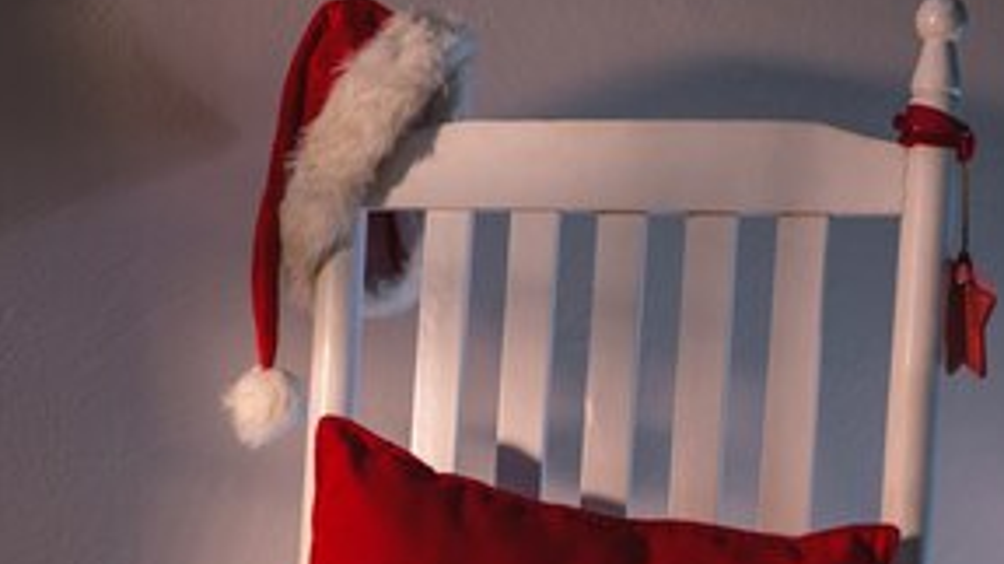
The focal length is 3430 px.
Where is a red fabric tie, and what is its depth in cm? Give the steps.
Pixel: (960, 271)
Edge pixels: (932, 106), (981, 376)
Span in the image = √((981 - 932)² + (376 - 106)²) = 274 px
True span ≈ 21.7 cm
Depth = focal length · true span / span in the image = 3430 · 21.7 / 274 = 271.6 cm
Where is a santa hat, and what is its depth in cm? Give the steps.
Pixel: (337, 173)
Edge pixels: (246, 443), (393, 12)
Span in the image = √((393 - 246)² + (443 - 12)²) = 455 px
True span ≈ 37.4 cm
Depth = focal length · true span / span in the image = 3430 · 37.4 / 455 = 281.9 cm
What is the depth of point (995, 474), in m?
3.44
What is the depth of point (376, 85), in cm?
279.0
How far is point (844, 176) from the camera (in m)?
2.74
